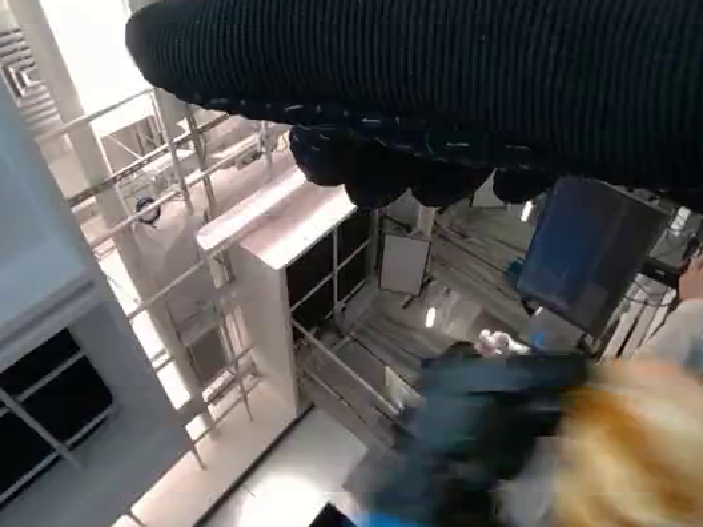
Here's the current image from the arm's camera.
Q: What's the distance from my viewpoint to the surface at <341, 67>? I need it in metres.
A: About 0.066 metres
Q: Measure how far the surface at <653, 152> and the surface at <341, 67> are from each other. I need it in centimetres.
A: About 3.7 centimetres
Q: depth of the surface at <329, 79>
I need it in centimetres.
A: About 6.8 centimetres
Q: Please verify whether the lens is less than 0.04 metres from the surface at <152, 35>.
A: No
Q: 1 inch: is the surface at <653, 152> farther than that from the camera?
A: Yes
